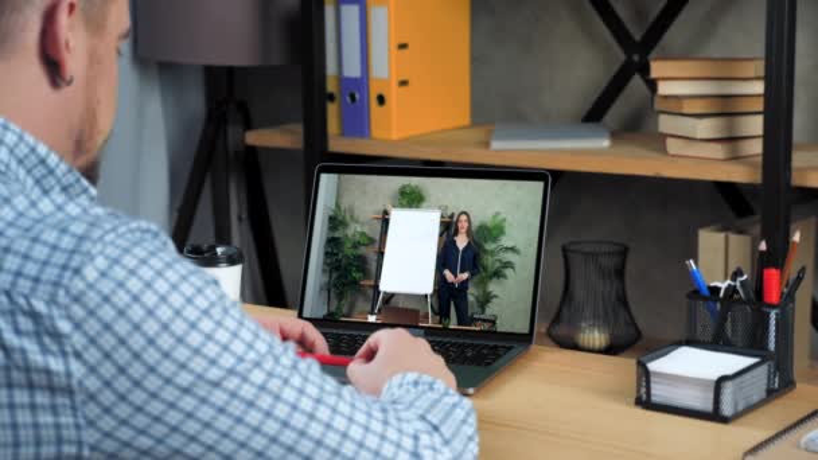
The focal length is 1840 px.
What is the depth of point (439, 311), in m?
2.272
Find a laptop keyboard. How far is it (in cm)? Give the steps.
Pixel: (439, 347)
Endpoints: (327, 342), (510, 350)
Size in the image = √((510 - 327)² + (350 - 342)²) = 183 px
Real size ≈ 21.9 cm
Distance = focal length · real size / size in the image = 1840 · 21.9 / 183 = 220.2 cm
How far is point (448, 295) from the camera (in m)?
2.266
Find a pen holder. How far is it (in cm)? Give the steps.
Pixel: (746, 330)
Endpoints: (688, 304), (791, 351)
Size in the image = √((791 - 688)² + (351 - 304)²) = 113 px
Real size ≈ 12.9 cm
Distance = focal length · real size / size in the image = 1840 · 12.9 / 113 = 210.1 cm
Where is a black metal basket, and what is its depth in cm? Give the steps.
Pixel: (733, 339)
Endpoints: (637, 401), (793, 324)
Size in the image = √((793 - 637)² + (401 - 324)²) = 174 px
Real size ≈ 19.6 cm
Distance = focal length · real size / size in the image = 1840 · 19.6 / 174 = 207.3 cm
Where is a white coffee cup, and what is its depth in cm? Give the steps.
Pixel: (219, 265)
Endpoints: (187, 245), (240, 283)
Size in the image = √((240 - 187)² + (283 - 245)²) = 65 px
Real size ≈ 8.0 cm
Distance = focal length · real size / size in the image = 1840 · 8.0 / 65 = 226.5 cm
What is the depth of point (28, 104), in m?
1.637
